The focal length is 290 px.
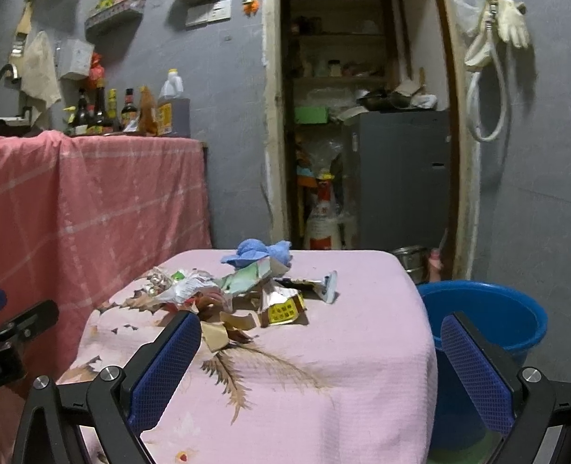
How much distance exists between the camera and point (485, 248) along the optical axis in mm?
939

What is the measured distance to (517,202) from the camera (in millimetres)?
745

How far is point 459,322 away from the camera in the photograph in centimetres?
8.7

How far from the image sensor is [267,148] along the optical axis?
943 millimetres

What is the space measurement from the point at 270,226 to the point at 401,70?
1729 millimetres

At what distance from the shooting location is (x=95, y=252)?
1.270 ft

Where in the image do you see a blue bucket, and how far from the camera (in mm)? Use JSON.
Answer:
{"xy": [485, 319], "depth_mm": 470}

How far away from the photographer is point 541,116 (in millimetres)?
553

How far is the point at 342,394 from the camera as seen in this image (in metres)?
0.22

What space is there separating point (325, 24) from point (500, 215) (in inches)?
78.65

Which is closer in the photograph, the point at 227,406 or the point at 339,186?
the point at 227,406

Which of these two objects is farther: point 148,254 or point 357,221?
point 357,221

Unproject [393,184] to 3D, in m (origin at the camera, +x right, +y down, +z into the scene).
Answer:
(0.509, -0.230, 1.290)

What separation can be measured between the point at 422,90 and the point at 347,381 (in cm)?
177.8

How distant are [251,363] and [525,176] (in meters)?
0.97

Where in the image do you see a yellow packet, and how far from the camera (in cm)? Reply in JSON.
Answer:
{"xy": [280, 311], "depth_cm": 31.6}

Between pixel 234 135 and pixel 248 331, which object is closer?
pixel 248 331

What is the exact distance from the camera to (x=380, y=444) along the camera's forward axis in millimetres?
179

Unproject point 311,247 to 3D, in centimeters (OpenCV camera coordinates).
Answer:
(17.4, 10.6, 194.6)
